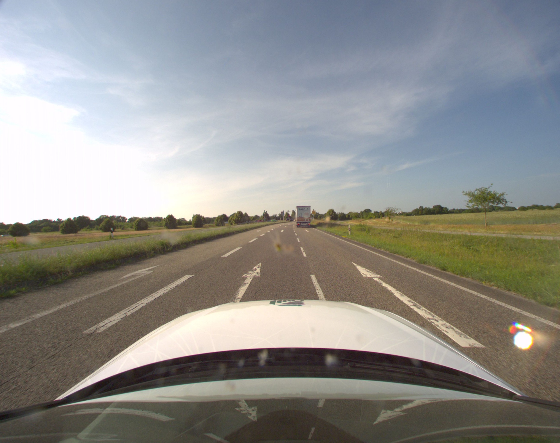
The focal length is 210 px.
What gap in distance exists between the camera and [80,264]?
6.52 m

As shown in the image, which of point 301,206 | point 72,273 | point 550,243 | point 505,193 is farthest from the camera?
point 301,206

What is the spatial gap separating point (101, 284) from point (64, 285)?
1011 mm

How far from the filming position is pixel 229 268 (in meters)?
6.71

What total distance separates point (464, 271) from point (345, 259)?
3.40 metres

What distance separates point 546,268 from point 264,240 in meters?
13.2

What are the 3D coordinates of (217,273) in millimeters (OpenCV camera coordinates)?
(-1914, 1524, 6026)

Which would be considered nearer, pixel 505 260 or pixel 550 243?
pixel 505 260

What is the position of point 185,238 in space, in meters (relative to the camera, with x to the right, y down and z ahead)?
(-6.52, 1.20, 13.92)

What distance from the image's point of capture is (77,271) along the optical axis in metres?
6.14

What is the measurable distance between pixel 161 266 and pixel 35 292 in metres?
2.73

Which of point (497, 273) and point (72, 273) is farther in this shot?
point (72, 273)

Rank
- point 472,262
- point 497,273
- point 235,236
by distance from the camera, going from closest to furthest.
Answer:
1. point 497,273
2. point 472,262
3. point 235,236

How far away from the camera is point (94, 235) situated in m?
33.6

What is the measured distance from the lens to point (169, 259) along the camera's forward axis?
857 centimetres

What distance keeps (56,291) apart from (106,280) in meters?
0.96

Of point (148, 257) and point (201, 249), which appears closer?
point (148, 257)

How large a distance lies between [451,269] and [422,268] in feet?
2.27

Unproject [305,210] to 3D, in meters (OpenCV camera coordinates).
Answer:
(4.00, -1.80, 38.43)

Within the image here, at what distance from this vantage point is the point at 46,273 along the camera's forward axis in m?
5.59

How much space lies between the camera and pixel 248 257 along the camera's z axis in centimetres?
846

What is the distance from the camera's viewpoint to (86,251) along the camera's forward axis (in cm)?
769

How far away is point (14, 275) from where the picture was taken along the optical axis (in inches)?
199
